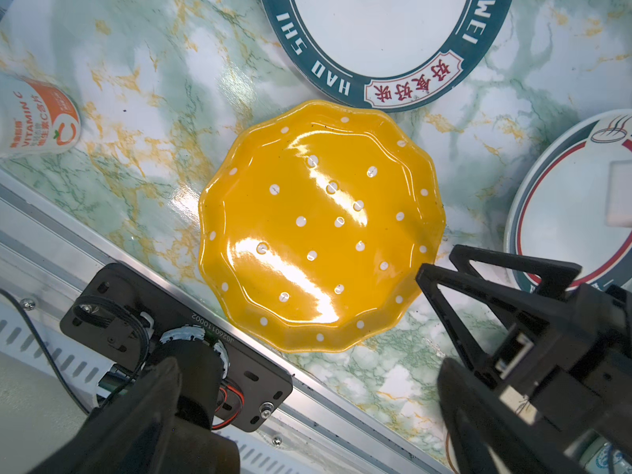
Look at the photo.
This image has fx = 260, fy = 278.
1. Measure how far the yellow white-dotted scalloped plate near <317, 230> is from the gripper's fingertips. Reply in plain English.
About 5.5 in.
